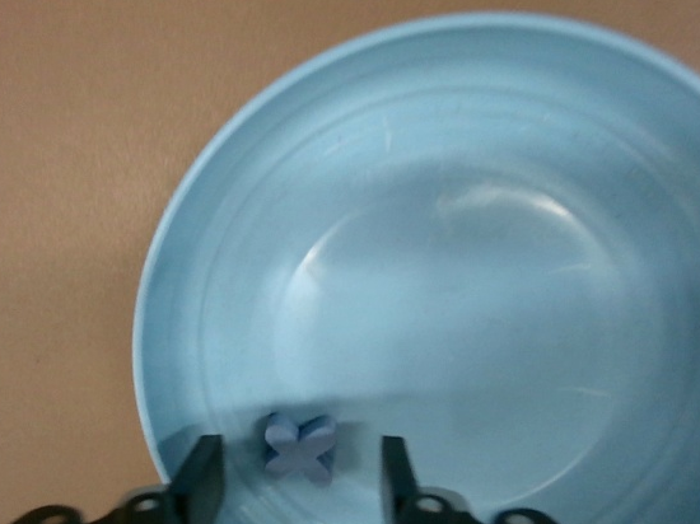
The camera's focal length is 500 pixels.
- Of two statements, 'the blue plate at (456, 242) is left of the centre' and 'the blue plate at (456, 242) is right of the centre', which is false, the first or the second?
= the first
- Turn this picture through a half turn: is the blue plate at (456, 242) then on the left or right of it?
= left
